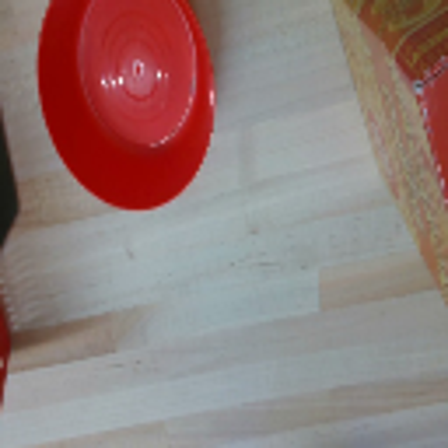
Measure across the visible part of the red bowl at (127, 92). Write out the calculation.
Real span ≈ 12.5 cm
Opposite edges: (43, 105), (211, 105)
Span in the image = 211 − 43 = 168 px
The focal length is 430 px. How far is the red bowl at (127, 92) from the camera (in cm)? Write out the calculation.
Distance from the camera = focal length × real span ÷ span in the image = 430 × 12.5 ÷ 168 = 32.0 cm
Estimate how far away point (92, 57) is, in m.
0.330
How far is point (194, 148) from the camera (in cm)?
31.8
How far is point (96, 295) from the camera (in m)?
0.405
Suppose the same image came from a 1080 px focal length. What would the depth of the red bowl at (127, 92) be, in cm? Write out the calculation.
Distance from the camera = focal length × real span ÷ span in the image = 1080 × 12.5 ÷ 168 = 80.4 cm
